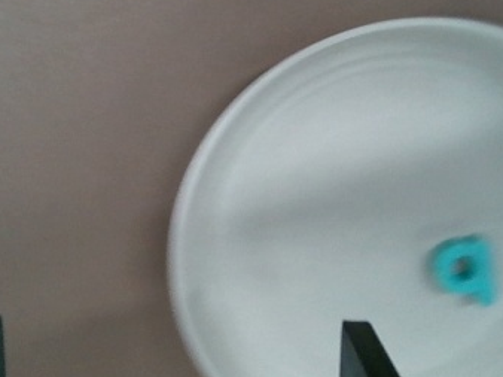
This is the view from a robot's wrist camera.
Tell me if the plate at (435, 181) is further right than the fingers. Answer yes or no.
yes
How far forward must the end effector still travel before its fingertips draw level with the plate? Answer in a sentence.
The gripper's remaining advance to be level with the plate is 9.0 centimetres.
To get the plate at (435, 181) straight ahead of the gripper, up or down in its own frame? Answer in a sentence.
For pointing at the plate at (435, 181), the required vertical shift in the end effector's frame is up.
